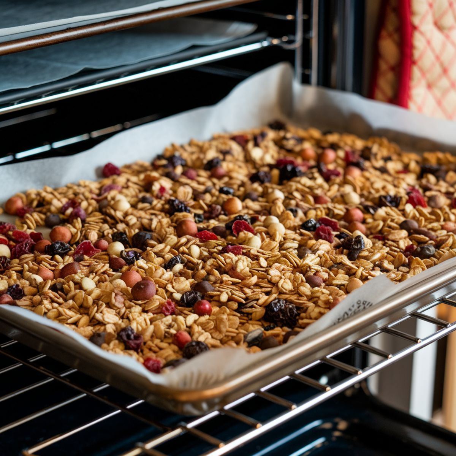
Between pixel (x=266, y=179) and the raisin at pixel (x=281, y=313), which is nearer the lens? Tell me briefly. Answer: The raisin at pixel (x=281, y=313) is the nearer one.
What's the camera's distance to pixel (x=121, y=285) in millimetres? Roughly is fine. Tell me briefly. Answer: 610mm or so.
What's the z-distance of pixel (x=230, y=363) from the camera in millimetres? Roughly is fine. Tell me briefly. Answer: Estimated at 501mm.
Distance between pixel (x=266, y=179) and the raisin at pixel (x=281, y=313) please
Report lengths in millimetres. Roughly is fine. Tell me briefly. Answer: ~202mm
